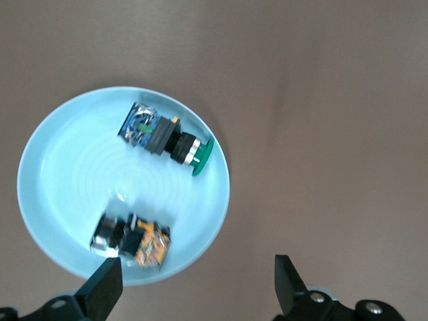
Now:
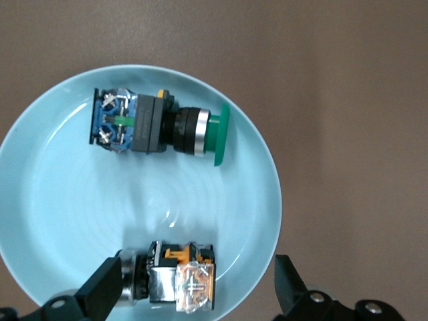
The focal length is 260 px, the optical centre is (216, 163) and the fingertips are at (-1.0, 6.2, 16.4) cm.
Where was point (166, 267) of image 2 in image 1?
[137, 232]
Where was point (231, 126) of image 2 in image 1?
[211, 154]
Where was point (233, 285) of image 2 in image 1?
[175, 257]
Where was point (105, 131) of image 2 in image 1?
[131, 130]
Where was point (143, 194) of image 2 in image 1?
[134, 178]
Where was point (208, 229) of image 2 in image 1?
[170, 215]
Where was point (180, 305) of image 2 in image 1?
[137, 259]
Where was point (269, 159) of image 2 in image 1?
[227, 183]
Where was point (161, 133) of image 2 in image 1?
[166, 144]
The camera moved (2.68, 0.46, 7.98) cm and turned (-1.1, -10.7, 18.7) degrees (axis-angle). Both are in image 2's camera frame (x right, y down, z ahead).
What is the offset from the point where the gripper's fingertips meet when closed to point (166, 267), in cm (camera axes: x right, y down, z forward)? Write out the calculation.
In image 1: (137, 232)
Lens distortion: small
Without the rotation = (137, 232) rotated by (1.1, 10.7, -18.7) degrees = (211, 238)
Disparity in x = 211 - 166 = 45 px
Pixels from centre = 211 - 216 = -5 px
Depth = (focal length * move right - pixels from centre * move ahead) / disparity = (260 * 2.68 - (-5) * 7.98) / 45 = (696.8 - (-39.9)) / 45 = 736.7 / 45 = 16.4 cm
Right of the camera = (x - centre x) * depth / focal length = (166 - 216) * 16.4 / 260 = -3.2 cm
Down from the camera = (y - centre y) * depth / focal length = (267 - 163) * 16.4 / 260 = 6.6 cm
Offset = (right, down, depth) - fingertips = (-3.2, 6.6, 16.4) - (-1.0, 6.2, 16.4) = (-2.2, 0.4, 0.0) cm
If I closed now, would that point be between the fingertips? maybe
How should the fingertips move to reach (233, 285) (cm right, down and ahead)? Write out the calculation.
In image 1: (175, 257)
Lens distortion: small
Without the rotation = (175, 257) rotated by (1.1, 10.7, -18.7) degrees = (254, 252)
Disparity in y = 252 - 285 = -33 px
Pixels from centre = 252 - 163 = 89 px
Depth = (focal length * move down - pixels from centre * move ahead) / disparity = (260 * 0.46 - 89 * 7.98) / (-33) = (119.6 - 710.22) / (-33) = -590.62 / (-33) = 17.9 cm
Right of the camera = (x - centre x) * depth / focal length = (233 - 216) * 17.9 / 260 = 1.2 cm
Down from the camera = (y - centre y) * depth / focal length = (285 - 163) * 17.9 / 260 = 8.4 cm
Offset = (right, down, depth) - fingertips = (1.2, 8.4, 17.9) - (-1.0, 6.2, 16.4) = (2.2, 2.2, 1.5) cm
If I closed now, would that point be between the fingertips? no
